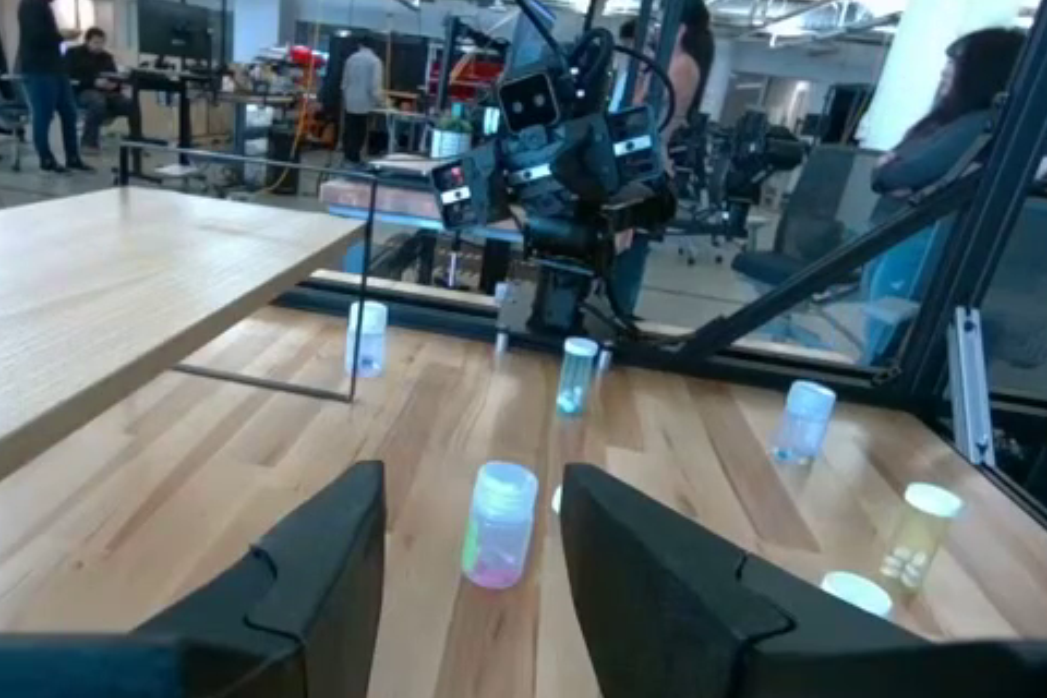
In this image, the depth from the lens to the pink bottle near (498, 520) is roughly 36.0 centimetres.
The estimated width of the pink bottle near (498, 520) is 3.3 centimetres.
